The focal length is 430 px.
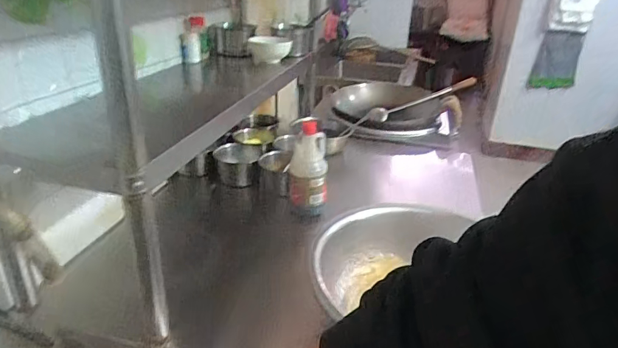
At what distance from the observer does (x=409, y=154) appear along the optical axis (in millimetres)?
1369

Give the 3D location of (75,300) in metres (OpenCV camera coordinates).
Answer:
(-0.387, 0.210, 0.717)

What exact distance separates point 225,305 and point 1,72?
0.668 metres

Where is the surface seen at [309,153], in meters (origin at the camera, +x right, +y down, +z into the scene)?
(0.001, -0.046, 0.937)

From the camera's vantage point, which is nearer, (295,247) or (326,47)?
(295,247)

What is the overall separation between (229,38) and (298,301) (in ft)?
2.316

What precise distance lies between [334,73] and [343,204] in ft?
3.500

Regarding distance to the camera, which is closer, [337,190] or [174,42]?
[174,42]

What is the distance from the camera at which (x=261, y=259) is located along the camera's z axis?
1027 mm

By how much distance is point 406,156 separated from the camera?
4.469ft

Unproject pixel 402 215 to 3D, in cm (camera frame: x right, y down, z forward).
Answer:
(17.6, 7.9, 81.6)

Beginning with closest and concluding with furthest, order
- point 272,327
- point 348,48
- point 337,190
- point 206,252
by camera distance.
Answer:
point 206,252
point 272,327
point 337,190
point 348,48

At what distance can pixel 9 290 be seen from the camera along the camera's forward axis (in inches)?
27.32

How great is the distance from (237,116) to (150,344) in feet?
1.348

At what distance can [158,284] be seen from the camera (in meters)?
0.632

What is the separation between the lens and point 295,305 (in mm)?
1088

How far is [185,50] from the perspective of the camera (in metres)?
1.096

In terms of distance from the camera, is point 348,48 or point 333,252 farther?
point 348,48

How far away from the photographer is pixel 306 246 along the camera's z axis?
1.049 m

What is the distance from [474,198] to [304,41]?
866 mm

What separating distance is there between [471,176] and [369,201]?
0.427m

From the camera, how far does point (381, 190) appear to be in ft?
4.577

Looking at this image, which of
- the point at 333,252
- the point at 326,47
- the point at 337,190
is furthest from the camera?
the point at 326,47
